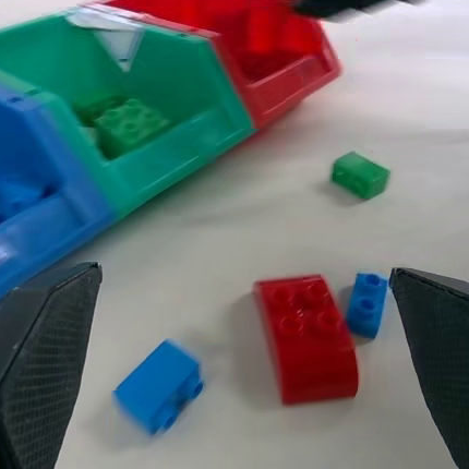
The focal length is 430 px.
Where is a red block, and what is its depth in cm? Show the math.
Location: (305, 336)
Opposite edges: (293, 277), (325, 400)
Size in the image = sqrt((325 - 293)^2 + (400 - 277)^2) = 127 px
Real size ≈ 5.6 cm
Depth = focal length * real size / size in the image = 430 * 5.6 / 127 = 19.0 cm
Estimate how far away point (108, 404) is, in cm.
17.5
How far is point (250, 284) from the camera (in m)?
0.220
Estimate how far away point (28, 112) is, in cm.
20.8
